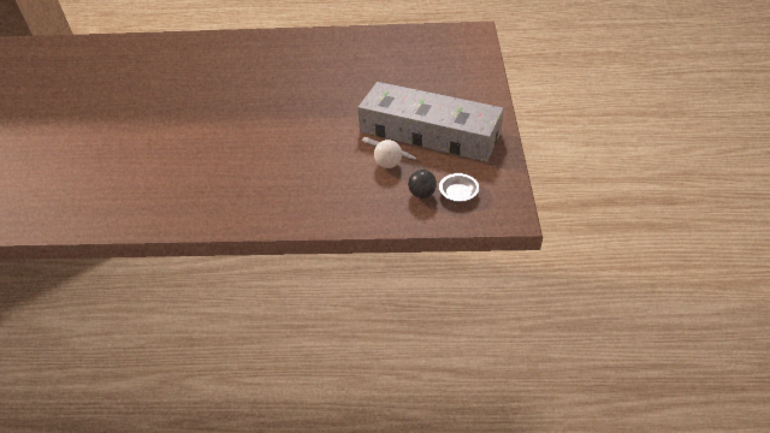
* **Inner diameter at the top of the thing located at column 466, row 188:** 2.0 in
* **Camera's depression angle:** 46°
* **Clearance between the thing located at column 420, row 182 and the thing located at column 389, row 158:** 1.7 in
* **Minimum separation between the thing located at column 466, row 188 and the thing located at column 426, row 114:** 2.1 in
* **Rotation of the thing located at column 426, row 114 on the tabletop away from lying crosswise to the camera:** 23°
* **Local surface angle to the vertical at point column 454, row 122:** 88°
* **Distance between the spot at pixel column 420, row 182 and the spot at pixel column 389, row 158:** 3.1 in
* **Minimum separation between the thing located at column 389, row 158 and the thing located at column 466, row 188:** 3.0 in
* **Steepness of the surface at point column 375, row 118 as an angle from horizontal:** 89°
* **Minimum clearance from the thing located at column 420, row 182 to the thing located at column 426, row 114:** 3.3 in
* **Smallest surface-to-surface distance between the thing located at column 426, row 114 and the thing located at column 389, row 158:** 1.5 in
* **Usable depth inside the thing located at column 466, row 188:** 0.4 in
